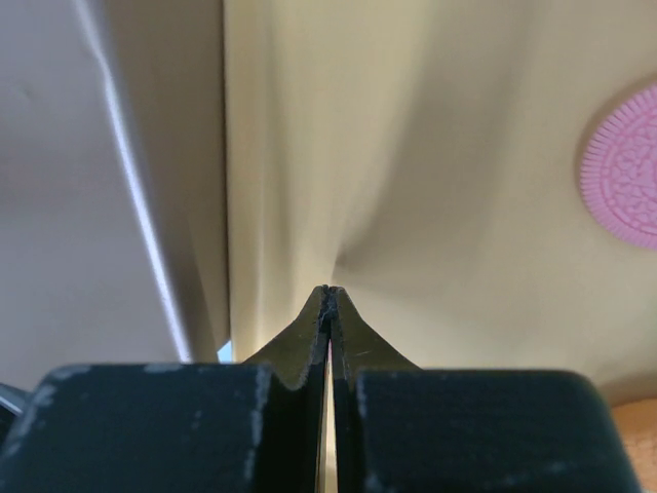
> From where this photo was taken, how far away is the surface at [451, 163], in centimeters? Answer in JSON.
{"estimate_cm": 12.5}
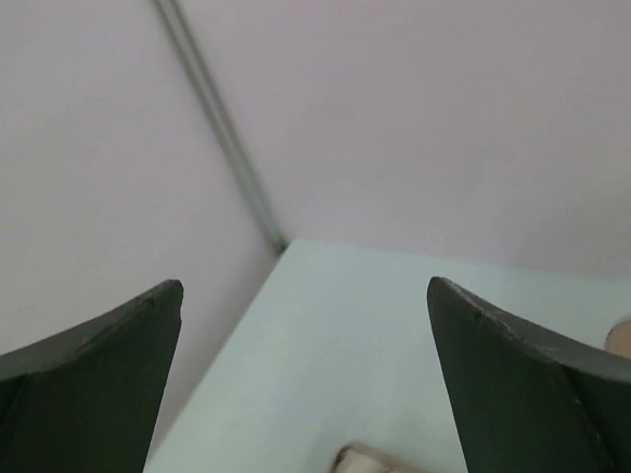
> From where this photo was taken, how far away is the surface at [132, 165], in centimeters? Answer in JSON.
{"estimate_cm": 59.5}
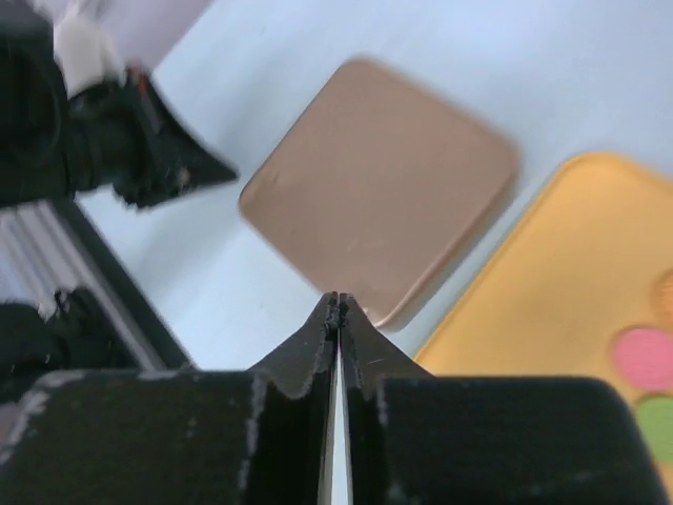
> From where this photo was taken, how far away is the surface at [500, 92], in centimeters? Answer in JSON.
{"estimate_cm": 38.8}
